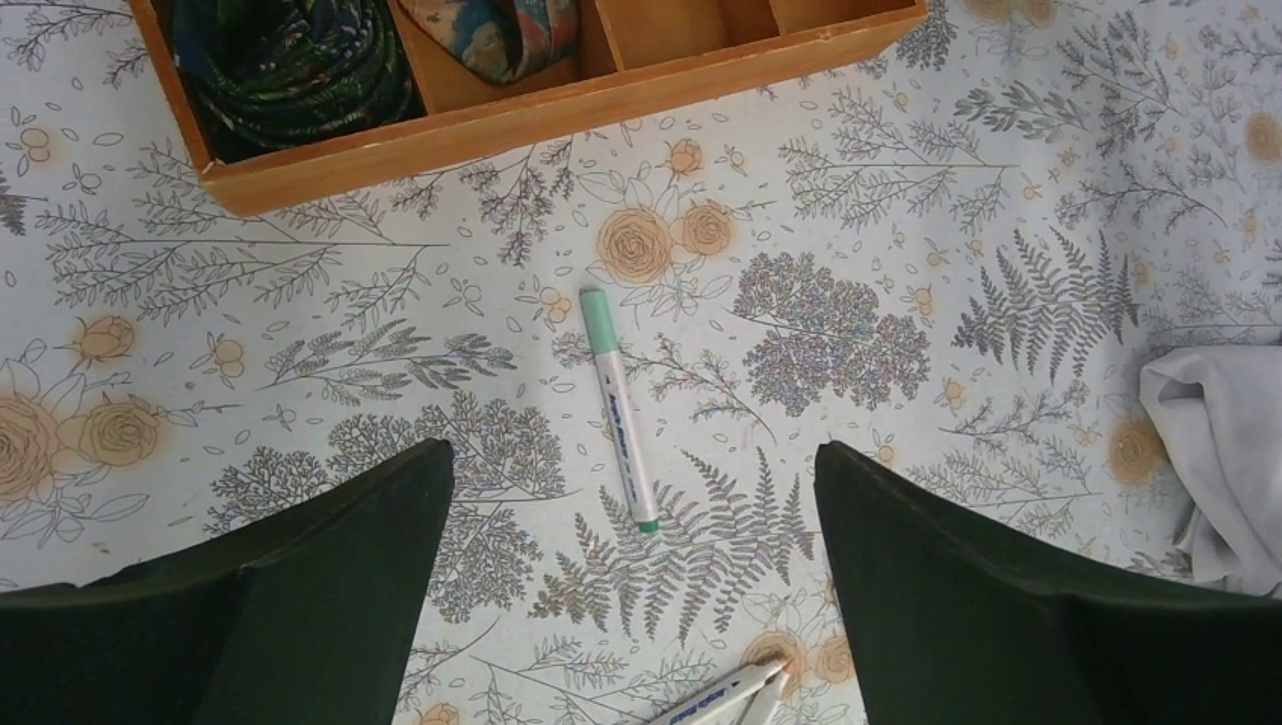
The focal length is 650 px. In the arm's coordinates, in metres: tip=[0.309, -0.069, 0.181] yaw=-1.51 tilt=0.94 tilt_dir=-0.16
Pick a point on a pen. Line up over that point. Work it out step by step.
Pen: at (602, 340)
Spot straight below the gripper: (532, 422)
Gap right in the picture ≈ 0.032 m
Gap up in the picture ≈ 0.040 m
Picture right, in the arm's axes = (cos(yaw), sin(yaw)) = (cos(-1.51), sin(-1.51)) = (0.061, -0.998)
Picture up, in the arm's axes = (-sin(yaw), cos(yaw)) = (0.998, 0.061)
Move = gap right * picture right + gap up * picture up = 0.032 * (0.061, -0.998) + 0.040 * (0.998, 0.061) = (0.042, -0.029) m
New position = tip + move = (0.309, -0.069) + (0.042, -0.029) = (0.351, -0.098) m
Distance to move = sqrt(0.042^2 + (-0.029)^2) = 0.051 m
Lined up before moving (within 0.02 m)? 0.051 >= 0.02, so no
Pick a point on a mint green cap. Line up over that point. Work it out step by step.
Mint green cap: at (594, 302)
Spot straight below the gripper: (532, 422)
Gap right in the picture ≈ 0.030 m
Gap up in the picture ≈ 0.058 m
Picture right, in the arm's axes = (cos(yaw), sin(yaw)) = (cos(-1.51), sin(-1.51)) = (0.061, -0.998)
Picture up, in the arm's axes = (-sin(yaw), cos(yaw)) = (0.998, 0.061)
Move = gap right * picture right + gap up * picture up = 0.030 * (0.061, -0.998) + 0.058 * (0.998, 0.061) = (0.060, -0.026) m
New position = tip + move = (0.309, -0.069) + (0.060, -0.026) = (0.369, -0.095) m
Distance to move = sqrt(0.060^2 + (-0.026)^2) = 0.065 m
Lined up before moving (within 0.02 m)? 0.065 >= 0.02, so no
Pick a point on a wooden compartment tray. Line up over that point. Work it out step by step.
Wooden compartment tray: at (625, 74)
Spot straight below the gripper: (532, 422)
Gap right in the picture ≈ 0.031 m
Gap up in the picture ≈ 0.153 m
Picture right, in the arm's axes = (cos(yaw), sin(yaw)) = (cos(-1.51), sin(-1.51)) = (0.061, -0.998)
Picture up, in the arm's axes = (-sin(yaw), cos(yaw)) = (0.998, 0.061)
Move = gap right * picture right + gap up * picture up = 0.031 * (0.061, -0.998) + 0.153 * (0.998, 0.061) = (0.155, -0.022) m
New position = tip + move = (0.309, -0.069) + (0.155, -0.022) = (0.464, -0.091) m
Distance to move = sqrt(0.155^2 + (-0.022)^2) = 0.157 m
Lined up before moving (within 0.02 m)? 0.157 >= 0.02, so no
